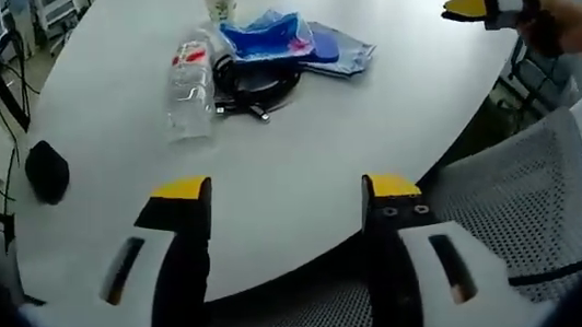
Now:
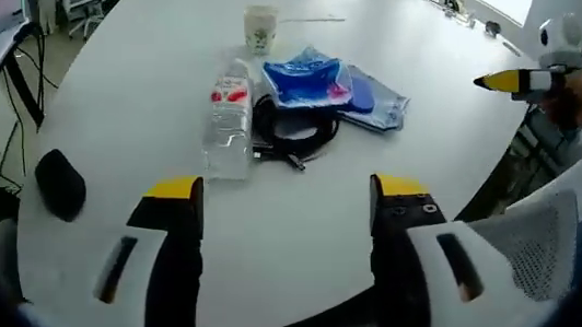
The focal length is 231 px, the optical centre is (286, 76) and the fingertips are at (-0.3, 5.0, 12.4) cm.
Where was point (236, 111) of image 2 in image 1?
[196, 70]
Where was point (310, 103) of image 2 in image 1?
[269, 56]
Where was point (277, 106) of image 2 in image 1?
[235, 62]
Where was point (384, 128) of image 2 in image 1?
[349, 73]
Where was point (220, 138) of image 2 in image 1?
[180, 95]
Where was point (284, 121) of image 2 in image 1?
[246, 78]
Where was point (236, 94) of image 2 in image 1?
[194, 55]
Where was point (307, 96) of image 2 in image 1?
[266, 51]
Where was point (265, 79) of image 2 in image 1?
[224, 41]
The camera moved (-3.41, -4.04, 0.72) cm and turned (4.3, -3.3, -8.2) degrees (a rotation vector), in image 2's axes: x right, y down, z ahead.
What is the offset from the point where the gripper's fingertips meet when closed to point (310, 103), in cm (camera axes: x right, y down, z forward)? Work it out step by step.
In image 1: (269, 56)
Lens distortion: small
With the camera's turn undone = (269, 56) rotated by (-4.3, 3.3, 8.2) degrees = (284, 72)
Shift in y = 72 - 103 = -31 px
Pixels from centre = 72 - 76 = -4 px
Depth = (focal length * move down - pixels from centre * move ahead) / shift = (231 * (-4.04) - (-4) * 0.72) / (-31) = (-933.24 - (-2.88)) / (-31) = -930.36 / (-31) = 30.0 cm
Right of the camera = (x - centre x) * depth / focal length = (310 - 286) * 30.0 / 231 = 3.1 cm
Down from the camera = (y - centre y) * depth / focal length = (103 - 76) * 30.0 / 231 = 3.5 cm
Offset = (right, down, depth) - fingertips = (3.1, 3.5, 30.0) - (-0.3, 5.0, 12.4) = (3.4, -1.5, 17.6) cm
If I closed now, would that point be between the fingertips? no
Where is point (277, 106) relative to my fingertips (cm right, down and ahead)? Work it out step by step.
In image 1: (235, 62)
Lens distortion: small
With the camera's turn undone = (235, 62) rotated by (-4.3, 3.3, 8.2) degrees = (250, 73)
Shift in y = 73 - 106 = -33 px
Pixels from centre = 73 - 76 = -3 px
Depth = (focal length * move down - pixels from centre * move ahead) / shift = (231 * (-4.04) - (-3) * 0.72) / (-33) = (-933.24 - (-2.16)) / (-33) = -931.08 / (-33) = 28.2 cm
Right of the camera = (x - centre x) * depth / focal length = (277 - 286) * 28.2 / 231 = -1.1 cm
Down from the camera = (y - centre y) * depth / focal length = (106 - 76) * 28.2 / 231 = 3.7 cm
Offset = (right, down, depth) - fingertips = (-1.1, 3.7, 28.2) - (-0.3, 5.0, 12.4) = (-0.8, -1.3, 15.8) cm
If I closed now, would that point be between the fingertips? no
